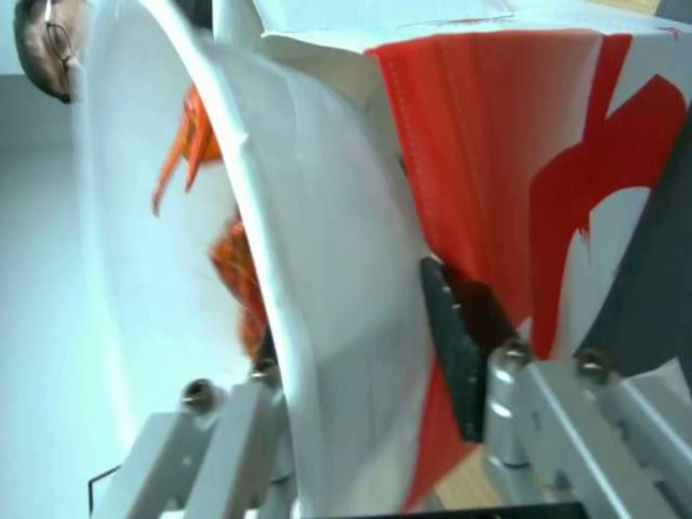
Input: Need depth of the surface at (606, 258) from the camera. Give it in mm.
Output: 253
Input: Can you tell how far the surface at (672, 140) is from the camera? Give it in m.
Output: 0.266
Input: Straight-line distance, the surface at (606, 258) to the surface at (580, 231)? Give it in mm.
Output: 61
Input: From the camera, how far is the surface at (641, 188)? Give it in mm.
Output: 265
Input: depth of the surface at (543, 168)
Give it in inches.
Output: 6.8
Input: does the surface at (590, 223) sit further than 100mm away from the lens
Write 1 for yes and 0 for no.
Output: 1
